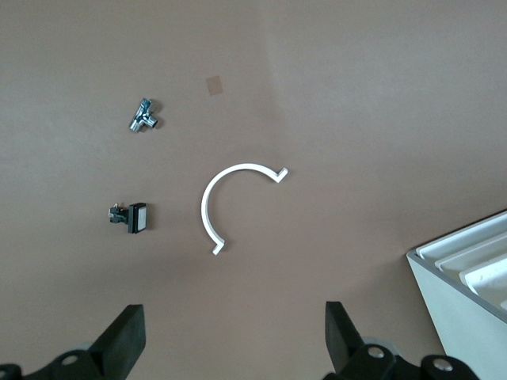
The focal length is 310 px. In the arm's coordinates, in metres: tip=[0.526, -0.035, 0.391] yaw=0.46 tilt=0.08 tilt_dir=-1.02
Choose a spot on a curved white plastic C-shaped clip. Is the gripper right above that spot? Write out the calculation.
Curved white plastic C-shaped clip: at (277, 177)
Spot straight below the gripper: (248, 191)
Gap right in the picture ≈ 0.051 m
Gap up in the picture ≈ 0.026 m
Picture right, in the arm's axes = (cos(yaw), sin(yaw)) = (cos(0.46), sin(0.46)) = (0.896, 0.444)
Picture up, in the arm's axes = (-sin(yaw), cos(yaw)) = (-0.444, 0.896)
Move = gap right × picture right + gap up × picture up = 0.051 × (0.896, 0.444) + 0.026 × (-0.444, 0.896) = (0.034, 0.046) m
Target = tip + move = (0.526, -0.035) + (0.034, 0.046) = (0.560, 0.011) m
Distance to move = √(0.034² + 0.046²) = 0.057 m
Lined up (within 0.02 m)? 0.057 ≥ 0.02, so no
